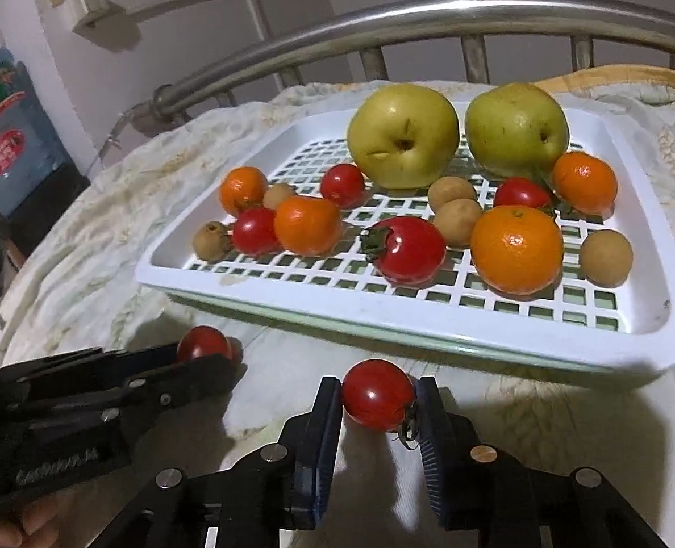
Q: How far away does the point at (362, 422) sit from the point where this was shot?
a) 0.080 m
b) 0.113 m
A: b
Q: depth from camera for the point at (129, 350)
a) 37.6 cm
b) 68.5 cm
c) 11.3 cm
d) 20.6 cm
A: d
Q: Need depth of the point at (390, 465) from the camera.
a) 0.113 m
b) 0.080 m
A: a
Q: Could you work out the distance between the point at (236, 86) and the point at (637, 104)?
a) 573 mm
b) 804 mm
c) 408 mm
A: a
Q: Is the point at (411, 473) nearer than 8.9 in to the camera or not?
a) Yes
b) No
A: a
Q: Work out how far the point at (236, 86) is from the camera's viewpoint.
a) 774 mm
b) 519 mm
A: b
